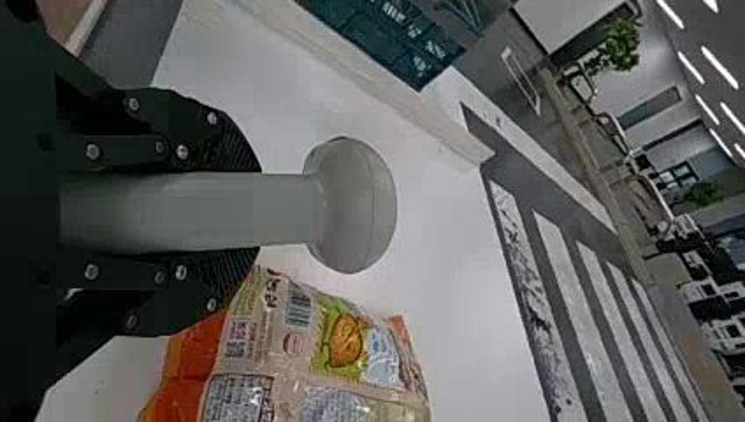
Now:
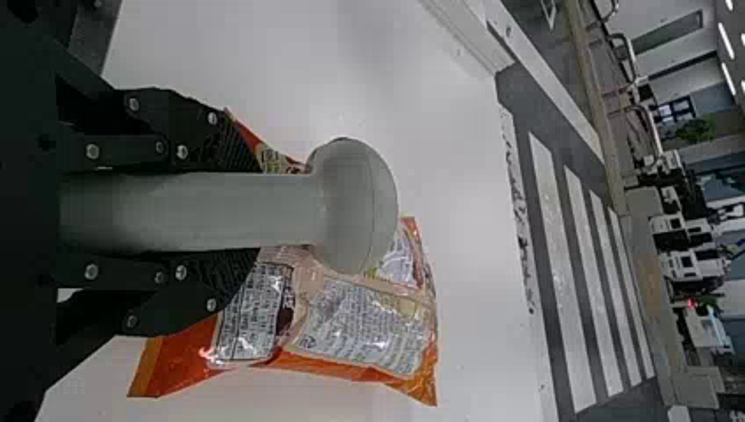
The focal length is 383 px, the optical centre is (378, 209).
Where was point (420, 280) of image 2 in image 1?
[408, 381]
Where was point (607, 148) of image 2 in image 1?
[616, 218]
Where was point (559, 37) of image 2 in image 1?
[548, 121]
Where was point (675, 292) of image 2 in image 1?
[731, 368]
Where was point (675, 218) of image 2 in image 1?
[707, 284]
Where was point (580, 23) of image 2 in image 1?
[566, 108]
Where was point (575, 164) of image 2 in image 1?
[587, 237]
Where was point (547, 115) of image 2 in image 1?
[549, 193]
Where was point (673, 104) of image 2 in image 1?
[673, 170]
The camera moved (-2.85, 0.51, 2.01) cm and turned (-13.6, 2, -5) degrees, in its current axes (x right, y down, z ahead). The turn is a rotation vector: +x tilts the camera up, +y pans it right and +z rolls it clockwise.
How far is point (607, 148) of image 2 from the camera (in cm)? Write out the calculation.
Same point in image 1: (616, 218)
Lens distortion: small
Corrected for the turn = (616, 218) rotated by (13.6, -2, 5) degrees = (604, 147)
Shift in x = 604 - 607 = -3 px, too small to triangulate
Estimated depth ≈ 609.5 cm
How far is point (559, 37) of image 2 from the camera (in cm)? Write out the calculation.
Same point in image 1: (548, 121)
Lens distortion: small
Corrected for the turn = (548, 121) rotated by (13.6, -2, 5) degrees = (557, 37)
Shift in x = 557 - 559 = -2 px, too small to triangulate
Estimated depth ≈ 571.5 cm
